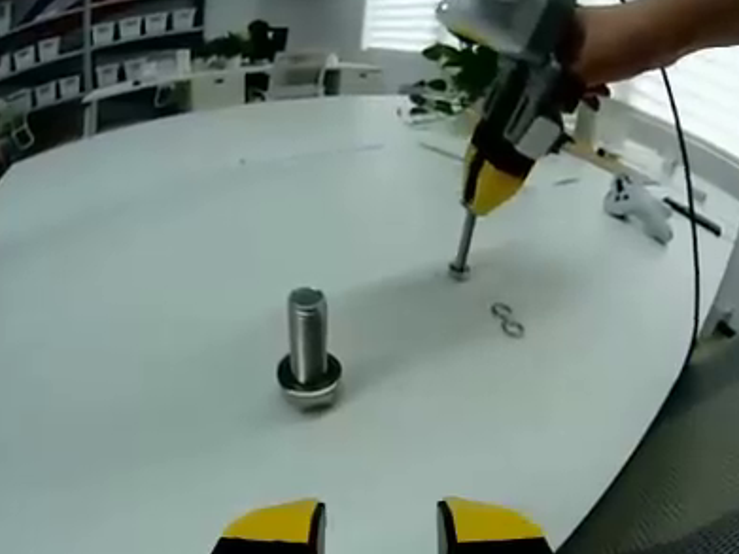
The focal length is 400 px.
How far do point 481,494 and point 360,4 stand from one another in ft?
16.867

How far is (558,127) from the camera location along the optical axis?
0.747 ft

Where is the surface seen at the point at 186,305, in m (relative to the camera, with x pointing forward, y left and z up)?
(0.284, 0.140, -0.019)

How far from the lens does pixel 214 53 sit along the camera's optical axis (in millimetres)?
3214

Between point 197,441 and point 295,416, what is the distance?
0.057m

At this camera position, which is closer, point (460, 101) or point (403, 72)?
point (460, 101)

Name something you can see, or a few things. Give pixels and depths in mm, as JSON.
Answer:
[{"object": "table", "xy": [125, 244], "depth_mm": 359}, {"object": "threaded stud", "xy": [460, 261], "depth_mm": 337}, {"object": "spare washers", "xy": [509, 320], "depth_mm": 298}, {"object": "thick bolt", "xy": [309, 348], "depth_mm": 196}]

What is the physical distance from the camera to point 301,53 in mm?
3017

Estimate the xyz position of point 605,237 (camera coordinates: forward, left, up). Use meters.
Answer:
(0.475, -0.318, 0.062)

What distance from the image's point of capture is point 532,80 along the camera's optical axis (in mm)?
225

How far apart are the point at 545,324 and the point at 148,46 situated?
624.0 centimetres

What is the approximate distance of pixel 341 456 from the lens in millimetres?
190

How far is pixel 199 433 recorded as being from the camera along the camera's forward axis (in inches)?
7.55

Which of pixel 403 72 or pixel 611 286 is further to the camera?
pixel 403 72

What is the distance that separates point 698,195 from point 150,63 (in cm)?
402.7

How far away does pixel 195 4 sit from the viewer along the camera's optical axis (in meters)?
4.363

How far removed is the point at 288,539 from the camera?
0.251ft

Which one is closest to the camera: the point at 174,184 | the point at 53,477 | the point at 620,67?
the point at 53,477
